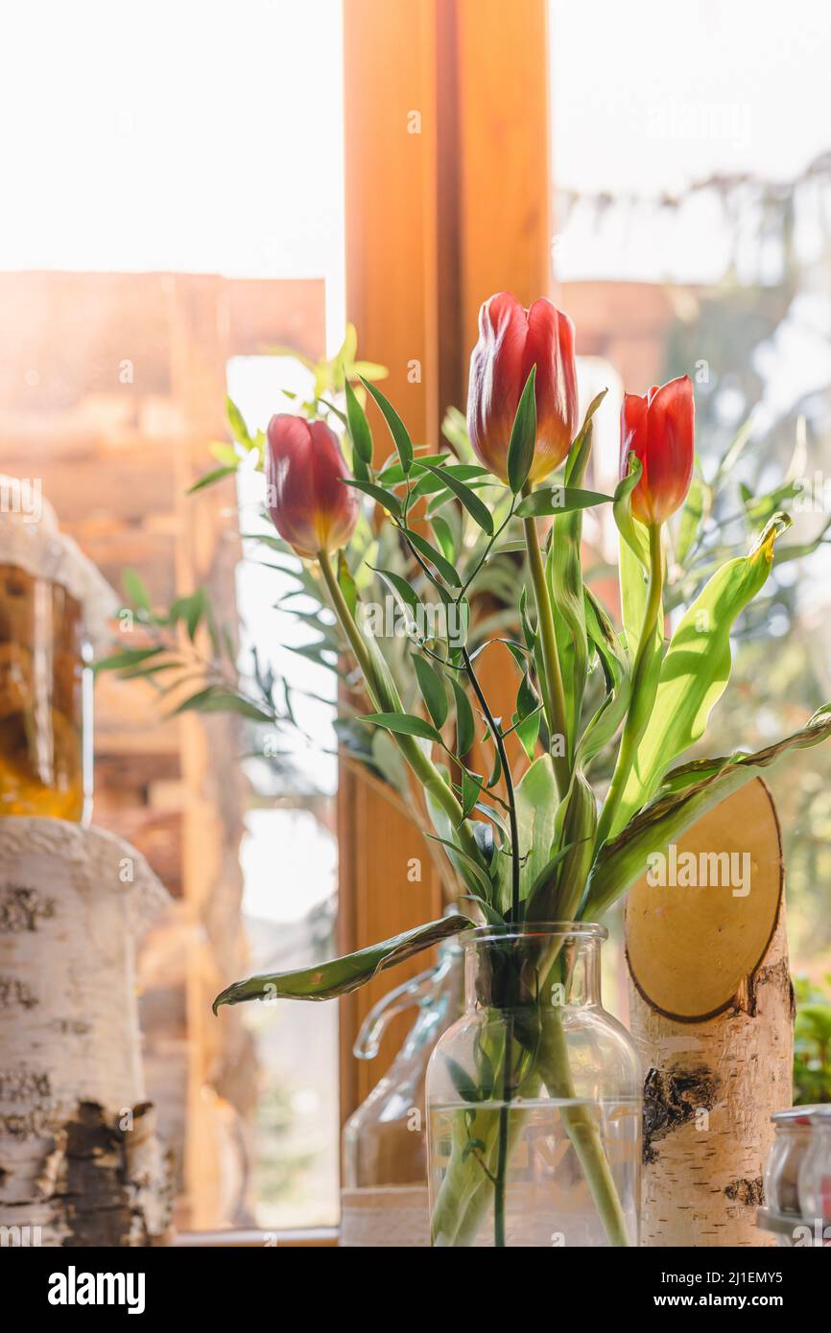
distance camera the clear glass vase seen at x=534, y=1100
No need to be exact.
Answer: 678 millimetres.
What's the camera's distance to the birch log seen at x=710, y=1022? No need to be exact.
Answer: 764 millimetres.
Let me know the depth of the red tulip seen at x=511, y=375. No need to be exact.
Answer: 679 millimetres.
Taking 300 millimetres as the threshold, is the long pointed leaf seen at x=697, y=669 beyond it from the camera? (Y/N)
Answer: Y.
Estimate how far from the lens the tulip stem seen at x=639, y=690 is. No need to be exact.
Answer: 704 millimetres.
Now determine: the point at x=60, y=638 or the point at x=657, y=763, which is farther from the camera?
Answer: The point at x=60, y=638.
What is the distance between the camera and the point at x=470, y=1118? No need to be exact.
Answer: 682 millimetres.
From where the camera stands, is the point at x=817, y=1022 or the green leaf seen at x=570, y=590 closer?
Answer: The green leaf seen at x=570, y=590.
